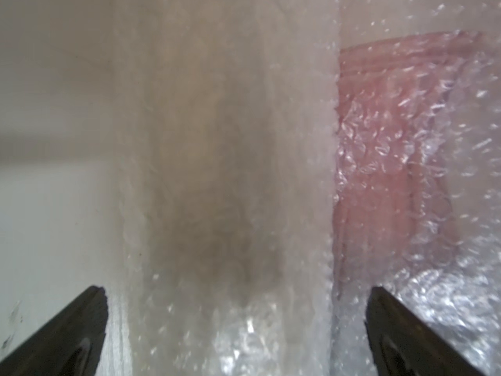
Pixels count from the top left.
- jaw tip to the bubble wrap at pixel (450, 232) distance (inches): 4
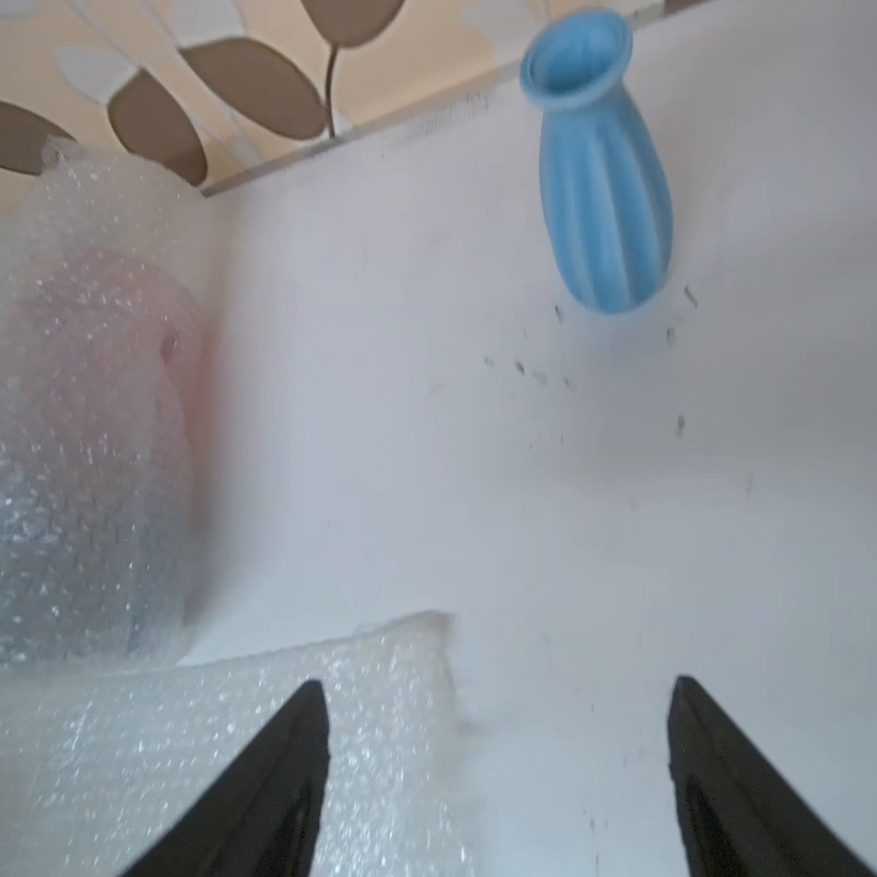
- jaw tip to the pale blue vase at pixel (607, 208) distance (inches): 8
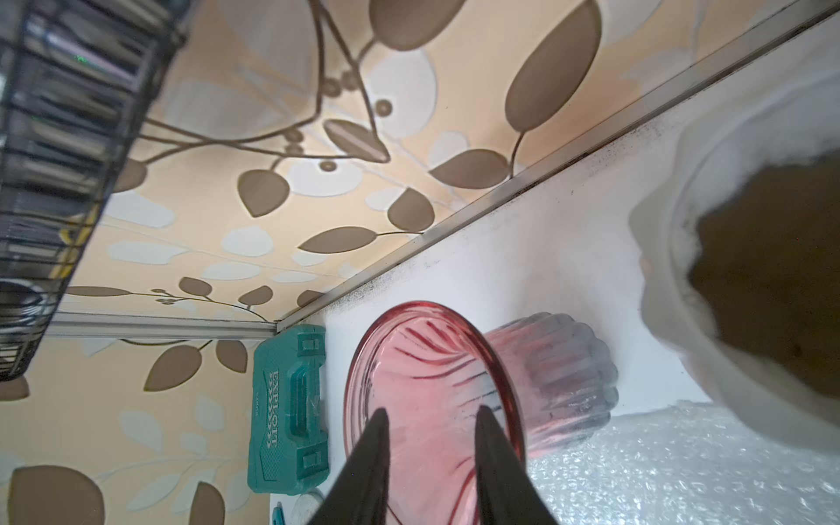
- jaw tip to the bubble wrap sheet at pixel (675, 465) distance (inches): 10
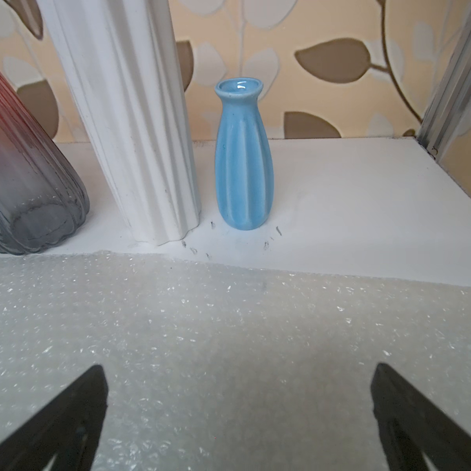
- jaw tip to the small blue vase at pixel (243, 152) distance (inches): 7
